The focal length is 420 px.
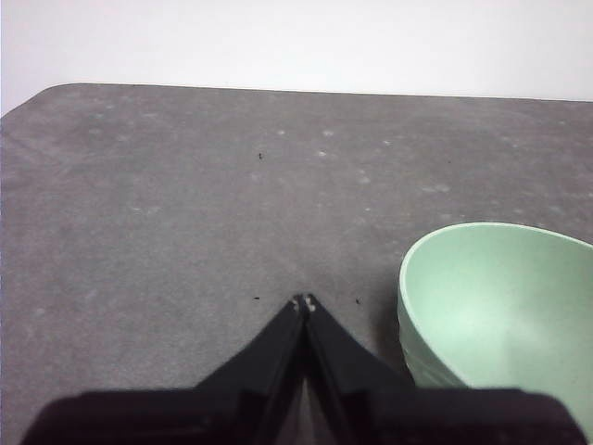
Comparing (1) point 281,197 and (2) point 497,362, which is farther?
(1) point 281,197

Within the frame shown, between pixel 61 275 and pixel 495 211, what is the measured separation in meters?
0.398

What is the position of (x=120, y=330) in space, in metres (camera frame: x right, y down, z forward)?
(-0.118, 0.069, 0.273)

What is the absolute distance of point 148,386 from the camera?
24.0 cm

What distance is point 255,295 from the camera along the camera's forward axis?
30.8 centimetres

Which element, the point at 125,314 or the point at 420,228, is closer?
the point at 125,314

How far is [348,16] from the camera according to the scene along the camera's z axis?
709 mm

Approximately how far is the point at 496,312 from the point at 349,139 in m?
0.355

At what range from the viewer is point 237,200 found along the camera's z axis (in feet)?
1.381

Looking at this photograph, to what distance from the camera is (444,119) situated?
0.677m

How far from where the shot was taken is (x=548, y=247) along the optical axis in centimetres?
26.2

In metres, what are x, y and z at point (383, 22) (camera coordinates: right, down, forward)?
(0.135, -0.341, 0.718)

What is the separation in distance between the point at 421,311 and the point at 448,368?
0.081m

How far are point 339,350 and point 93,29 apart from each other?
77.8 cm

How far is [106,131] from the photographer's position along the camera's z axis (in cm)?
55.3

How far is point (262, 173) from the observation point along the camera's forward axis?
475 mm

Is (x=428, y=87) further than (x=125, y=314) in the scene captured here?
Yes
